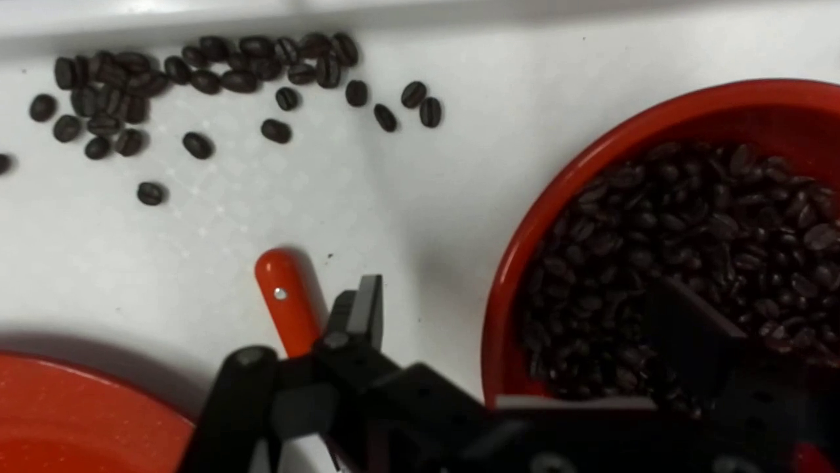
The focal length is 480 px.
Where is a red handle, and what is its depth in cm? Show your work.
Location: (284, 293)
Opposite edges: (268, 309), (307, 294)
Span in the image = √((307 - 268)² + (309 - 294)²) = 42 px
Real span ≈ 1.6 cm
Depth = focal length × real span / span in the image = 480 × 1.6 / 42 = 18.3 cm
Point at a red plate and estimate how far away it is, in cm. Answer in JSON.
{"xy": [83, 426], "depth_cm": 19.3}
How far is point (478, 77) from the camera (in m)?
0.18
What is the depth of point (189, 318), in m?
0.20
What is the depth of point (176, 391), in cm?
20.8
